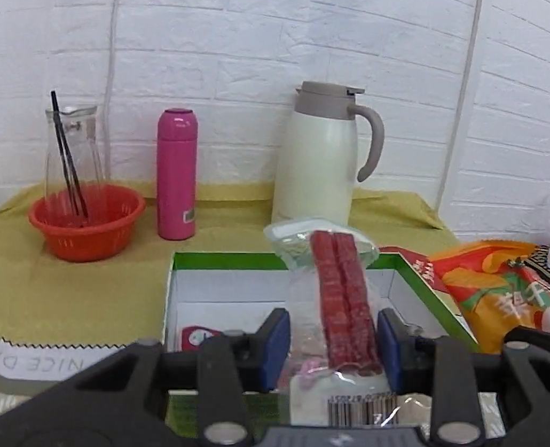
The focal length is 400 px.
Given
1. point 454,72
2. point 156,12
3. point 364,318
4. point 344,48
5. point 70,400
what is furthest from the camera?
point 454,72

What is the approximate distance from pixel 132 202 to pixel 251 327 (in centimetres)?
30.4

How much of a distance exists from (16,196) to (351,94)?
1.994 feet

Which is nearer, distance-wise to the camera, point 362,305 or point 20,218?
point 362,305

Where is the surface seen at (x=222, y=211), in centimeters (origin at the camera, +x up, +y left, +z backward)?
(2.2, 9.3, -70.7)

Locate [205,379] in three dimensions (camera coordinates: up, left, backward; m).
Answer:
(-0.033, 0.016, -0.080)

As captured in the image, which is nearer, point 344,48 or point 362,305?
point 362,305

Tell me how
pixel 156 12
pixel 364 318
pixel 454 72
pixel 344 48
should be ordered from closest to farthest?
pixel 364 318
pixel 156 12
pixel 344 48
pixel 454 72

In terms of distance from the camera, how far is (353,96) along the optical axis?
1.906 ft

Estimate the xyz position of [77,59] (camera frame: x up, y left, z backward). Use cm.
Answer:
(26.2, 33.6, -55.7)

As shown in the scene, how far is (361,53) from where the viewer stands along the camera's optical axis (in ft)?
2.152

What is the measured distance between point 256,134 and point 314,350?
57.7 cm

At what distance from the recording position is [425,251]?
0.664 metres

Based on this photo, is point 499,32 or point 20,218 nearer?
point 20,218

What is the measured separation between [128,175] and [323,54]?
0.396m

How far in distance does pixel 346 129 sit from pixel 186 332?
378mm

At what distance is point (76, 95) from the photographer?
1.905 feet

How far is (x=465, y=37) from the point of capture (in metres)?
0.676

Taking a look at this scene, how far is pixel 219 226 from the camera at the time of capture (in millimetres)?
680

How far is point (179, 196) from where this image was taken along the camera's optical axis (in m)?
0.601

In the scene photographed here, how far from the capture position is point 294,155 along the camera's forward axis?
614mm

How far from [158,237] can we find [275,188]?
208 millimetres

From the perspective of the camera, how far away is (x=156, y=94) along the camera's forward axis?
2.016 feet
